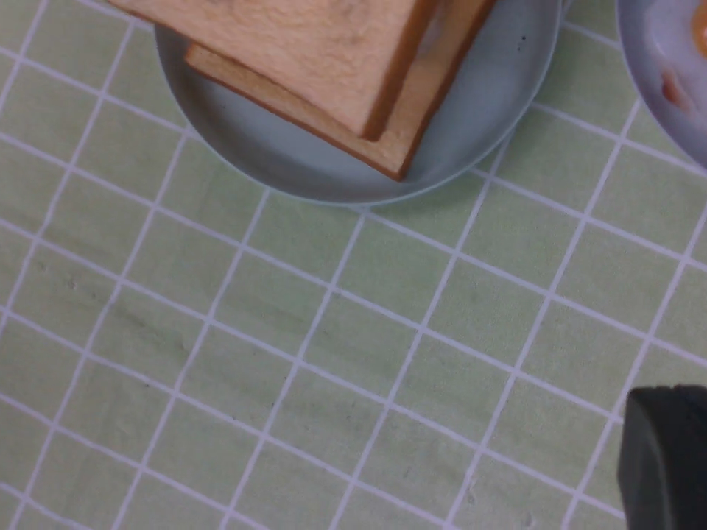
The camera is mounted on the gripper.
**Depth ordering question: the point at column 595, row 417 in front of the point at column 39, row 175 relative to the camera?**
yes

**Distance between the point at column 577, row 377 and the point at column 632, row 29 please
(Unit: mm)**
164

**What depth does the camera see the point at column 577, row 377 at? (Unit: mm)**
307

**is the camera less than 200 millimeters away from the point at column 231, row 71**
no

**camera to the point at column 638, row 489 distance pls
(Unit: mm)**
85

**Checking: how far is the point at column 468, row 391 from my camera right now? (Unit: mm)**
315

